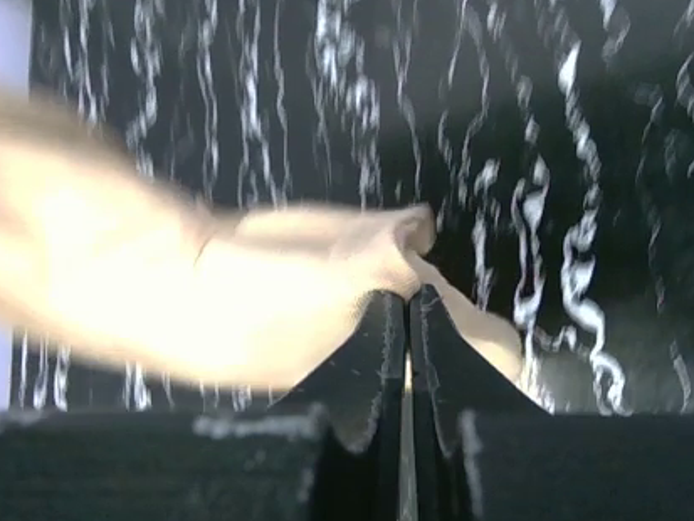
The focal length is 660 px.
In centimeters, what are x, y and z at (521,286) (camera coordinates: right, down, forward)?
(13.1, 1.9, 48.5)

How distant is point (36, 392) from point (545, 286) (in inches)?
24.80

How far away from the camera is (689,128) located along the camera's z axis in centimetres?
42.2

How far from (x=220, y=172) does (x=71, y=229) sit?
0.461 m

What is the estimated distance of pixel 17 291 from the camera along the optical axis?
242mm

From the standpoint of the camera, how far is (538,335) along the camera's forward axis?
0.475 metres

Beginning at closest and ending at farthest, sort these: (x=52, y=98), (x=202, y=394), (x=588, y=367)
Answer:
(x=588, y=367)
(x=202, y=394)
(x=52, y=98)

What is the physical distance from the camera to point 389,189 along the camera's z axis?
0.560 metres

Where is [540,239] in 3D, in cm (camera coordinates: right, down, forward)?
(14.4, -1.6, 47.9)

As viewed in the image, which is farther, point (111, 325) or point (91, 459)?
point (111, 325)

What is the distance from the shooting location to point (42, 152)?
0.215 metres

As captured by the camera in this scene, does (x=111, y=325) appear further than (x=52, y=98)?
No

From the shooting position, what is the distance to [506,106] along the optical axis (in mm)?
502

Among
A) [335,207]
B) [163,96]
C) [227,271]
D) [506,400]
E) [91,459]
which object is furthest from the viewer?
[163,96]

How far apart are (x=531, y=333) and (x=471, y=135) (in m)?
0.164

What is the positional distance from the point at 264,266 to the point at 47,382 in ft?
2.290

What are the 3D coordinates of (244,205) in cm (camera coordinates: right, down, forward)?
(-9.9, -5.4, 65.5)

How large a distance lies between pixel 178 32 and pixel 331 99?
24.2 cm

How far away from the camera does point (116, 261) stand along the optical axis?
8.87 inches

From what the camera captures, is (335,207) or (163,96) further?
(163,96)

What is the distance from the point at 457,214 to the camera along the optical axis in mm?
520

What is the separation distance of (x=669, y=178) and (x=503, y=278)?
140 mm

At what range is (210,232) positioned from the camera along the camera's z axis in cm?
21.2
